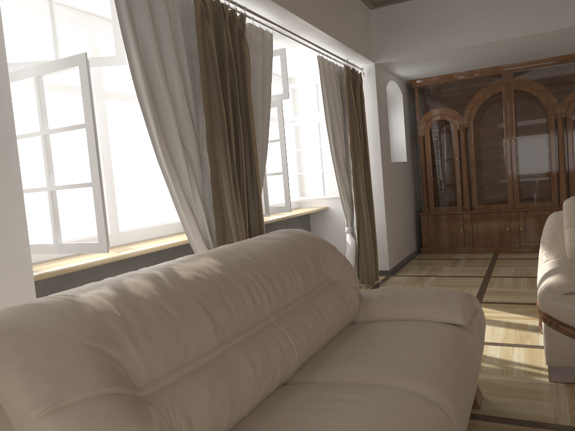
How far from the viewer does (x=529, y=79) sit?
5946mm

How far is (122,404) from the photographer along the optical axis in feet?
3.54

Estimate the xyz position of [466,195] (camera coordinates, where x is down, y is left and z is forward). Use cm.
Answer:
(-26, -229, 636)

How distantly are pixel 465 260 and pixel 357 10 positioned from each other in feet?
10.3

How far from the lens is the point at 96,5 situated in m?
3.03

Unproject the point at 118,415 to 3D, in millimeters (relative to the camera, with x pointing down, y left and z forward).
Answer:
(424, 358, 1054)

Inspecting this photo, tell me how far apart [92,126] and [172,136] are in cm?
40

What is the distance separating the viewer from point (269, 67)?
350 centimetres

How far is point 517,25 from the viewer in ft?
15.3

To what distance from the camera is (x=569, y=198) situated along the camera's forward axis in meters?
3.15

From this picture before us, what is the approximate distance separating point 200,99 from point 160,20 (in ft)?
1.50

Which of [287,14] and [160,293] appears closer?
[160,293]

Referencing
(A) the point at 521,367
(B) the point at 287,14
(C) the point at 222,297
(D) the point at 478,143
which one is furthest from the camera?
(D) the point at 478,143

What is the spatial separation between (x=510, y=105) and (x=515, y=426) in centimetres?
483

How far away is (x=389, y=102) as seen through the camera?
6.48 m

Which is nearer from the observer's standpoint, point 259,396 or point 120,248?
point 259,396

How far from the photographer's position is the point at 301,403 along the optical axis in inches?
59.0

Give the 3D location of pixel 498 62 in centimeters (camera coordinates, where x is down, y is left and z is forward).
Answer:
(-179, -246, 580)

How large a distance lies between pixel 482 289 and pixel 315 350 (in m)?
3.11

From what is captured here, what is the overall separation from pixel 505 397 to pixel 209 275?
1.68 meters

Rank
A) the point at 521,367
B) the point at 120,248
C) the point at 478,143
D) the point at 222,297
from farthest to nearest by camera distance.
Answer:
1. the point at 478,143
2. the point at 120,248
3. the point at 521,367
4. the point at 222,297

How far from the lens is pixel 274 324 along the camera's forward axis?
174cm

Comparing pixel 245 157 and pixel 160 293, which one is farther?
pixel 245 157
